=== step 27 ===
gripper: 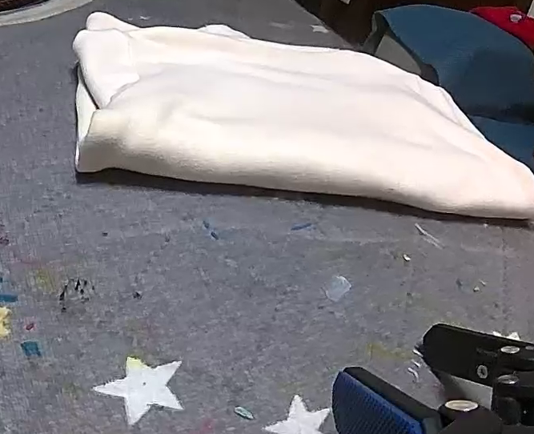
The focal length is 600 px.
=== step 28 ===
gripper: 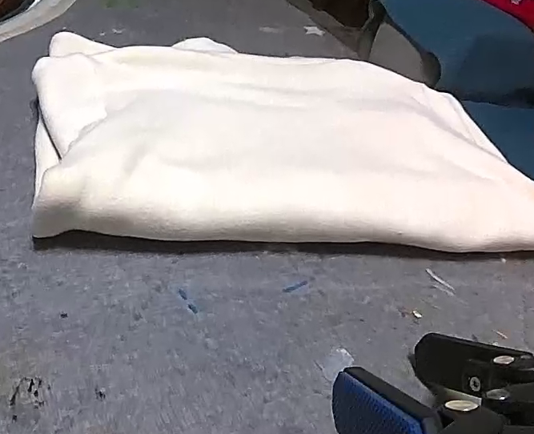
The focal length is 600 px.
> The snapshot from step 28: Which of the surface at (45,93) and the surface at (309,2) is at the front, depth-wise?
the surface at (45,93)
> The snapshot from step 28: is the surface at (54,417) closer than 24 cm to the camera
yes
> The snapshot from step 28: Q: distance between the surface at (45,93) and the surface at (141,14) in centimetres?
18.5 cm
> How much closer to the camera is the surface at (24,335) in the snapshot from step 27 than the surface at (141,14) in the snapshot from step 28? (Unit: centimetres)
23.9 cm
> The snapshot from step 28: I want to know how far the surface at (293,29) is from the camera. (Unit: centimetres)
47.4 cm
